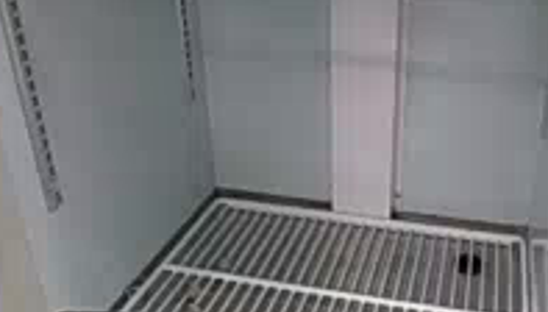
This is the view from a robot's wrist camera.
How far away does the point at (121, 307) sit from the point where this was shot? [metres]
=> 0.741 metres.
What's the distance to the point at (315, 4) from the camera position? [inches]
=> 30.2 inches.
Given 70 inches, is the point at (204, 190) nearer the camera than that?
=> Yes.
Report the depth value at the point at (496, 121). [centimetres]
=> 75.4 centimetres.
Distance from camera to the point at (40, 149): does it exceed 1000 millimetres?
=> No.
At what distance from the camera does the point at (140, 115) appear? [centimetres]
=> 74.3 centimetres.
